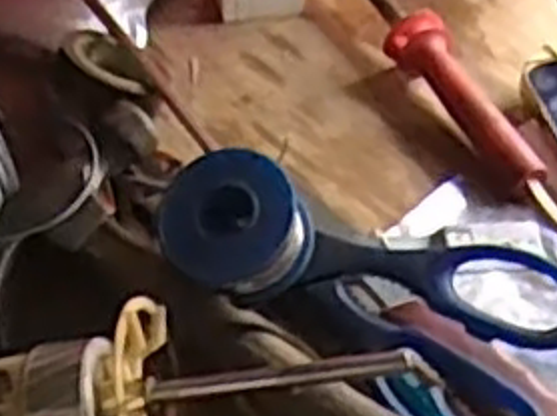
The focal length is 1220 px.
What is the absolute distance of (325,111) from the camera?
0.587 m

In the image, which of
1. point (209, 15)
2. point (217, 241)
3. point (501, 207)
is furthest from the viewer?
point (209, 15)

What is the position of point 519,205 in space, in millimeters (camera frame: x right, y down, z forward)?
(108, -1, 544)

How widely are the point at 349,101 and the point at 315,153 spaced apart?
45mm

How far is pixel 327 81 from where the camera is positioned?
60.3 cm

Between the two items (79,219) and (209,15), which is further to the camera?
(209,15)

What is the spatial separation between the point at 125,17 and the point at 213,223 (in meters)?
0.185

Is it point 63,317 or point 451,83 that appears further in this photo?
point 451,83

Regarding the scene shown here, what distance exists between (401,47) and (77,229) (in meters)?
0.194

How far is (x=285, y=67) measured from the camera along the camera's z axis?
1.985 ft

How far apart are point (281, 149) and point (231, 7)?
93mm

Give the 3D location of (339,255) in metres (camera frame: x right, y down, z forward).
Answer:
(0.024, 0.018, 0.475)

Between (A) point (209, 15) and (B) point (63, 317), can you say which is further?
(A) point (209, 15)

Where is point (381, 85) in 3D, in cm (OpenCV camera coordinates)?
(5.1, -6.1, 60.2)

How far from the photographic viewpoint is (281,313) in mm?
482

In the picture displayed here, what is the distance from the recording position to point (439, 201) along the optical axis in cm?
53.9

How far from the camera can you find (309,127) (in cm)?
57.6

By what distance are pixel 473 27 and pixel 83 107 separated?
0.213 metres

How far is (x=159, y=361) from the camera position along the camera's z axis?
18.27 inches

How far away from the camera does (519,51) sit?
0.621 metres

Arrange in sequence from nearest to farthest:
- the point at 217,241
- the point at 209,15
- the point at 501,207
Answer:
1. the point at 217,241
2. the point at 501,207
3. the point at 209,15

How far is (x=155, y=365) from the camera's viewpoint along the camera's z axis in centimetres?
46.4

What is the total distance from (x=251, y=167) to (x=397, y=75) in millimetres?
165
